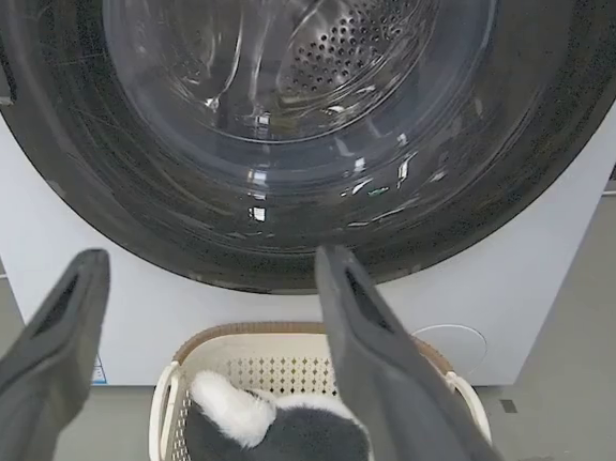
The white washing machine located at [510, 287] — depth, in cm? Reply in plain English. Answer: The distance from the camera to the white washing machine located at [510, 287] is 60.0 cm.
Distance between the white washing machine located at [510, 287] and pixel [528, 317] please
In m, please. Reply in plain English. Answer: The white washing machine located at [510, 287] and pixel [528, 317] are 0.057 m apart.
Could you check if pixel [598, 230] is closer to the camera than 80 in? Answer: Yep.
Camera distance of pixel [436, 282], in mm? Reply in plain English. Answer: The estimated depth of pixel [436, 282] from the camera is 587 mm.
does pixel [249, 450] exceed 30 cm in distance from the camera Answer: Yep.
